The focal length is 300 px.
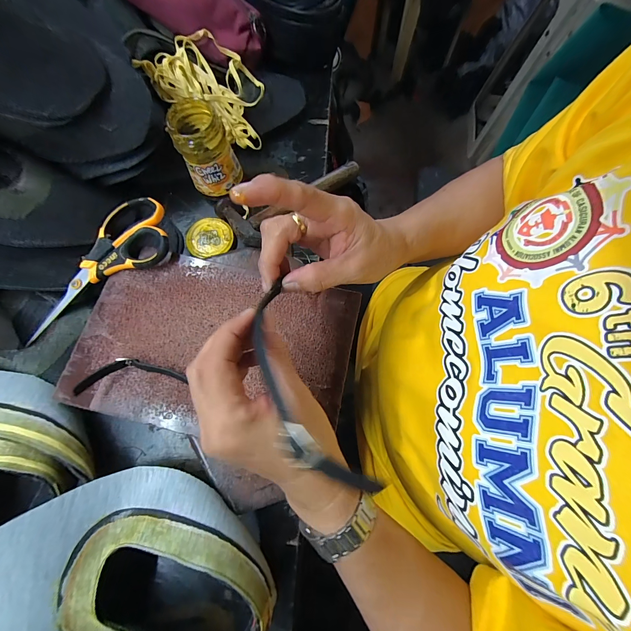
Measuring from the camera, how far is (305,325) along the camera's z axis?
1.012 feet

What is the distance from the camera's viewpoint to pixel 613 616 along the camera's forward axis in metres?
0.125

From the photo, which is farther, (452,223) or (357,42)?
(357,42)

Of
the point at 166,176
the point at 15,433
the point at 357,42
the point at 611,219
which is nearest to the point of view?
the point at 611,219

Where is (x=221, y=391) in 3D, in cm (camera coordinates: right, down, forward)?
(-5.4, 4.3, 16.9)

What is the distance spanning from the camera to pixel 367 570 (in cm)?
19.5

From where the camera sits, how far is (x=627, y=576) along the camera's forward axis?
0.408 ft

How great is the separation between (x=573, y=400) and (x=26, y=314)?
0.498 m

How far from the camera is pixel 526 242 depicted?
0.632ft

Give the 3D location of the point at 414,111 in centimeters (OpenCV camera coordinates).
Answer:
(44.9, -92.4, 134.4)

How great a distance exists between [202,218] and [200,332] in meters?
0.168

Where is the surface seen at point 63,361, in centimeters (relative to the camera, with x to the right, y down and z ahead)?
(-26.2, 4.8, 30.9)

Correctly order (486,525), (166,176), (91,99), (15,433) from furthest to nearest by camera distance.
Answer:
(166,176) → (91,99) → (15,433) → (486,525)

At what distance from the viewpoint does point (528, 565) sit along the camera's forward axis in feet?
0.516

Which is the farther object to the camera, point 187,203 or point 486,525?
point 187,203

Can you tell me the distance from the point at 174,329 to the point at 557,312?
317 millimetres

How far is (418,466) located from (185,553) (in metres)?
0.194

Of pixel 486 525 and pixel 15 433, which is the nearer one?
pixel 486 525

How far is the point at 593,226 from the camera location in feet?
0.533

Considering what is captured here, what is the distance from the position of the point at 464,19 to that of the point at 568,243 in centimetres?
133.1

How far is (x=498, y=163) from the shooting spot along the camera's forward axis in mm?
325

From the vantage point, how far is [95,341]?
30.5 cm

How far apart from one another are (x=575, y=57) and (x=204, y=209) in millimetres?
1137
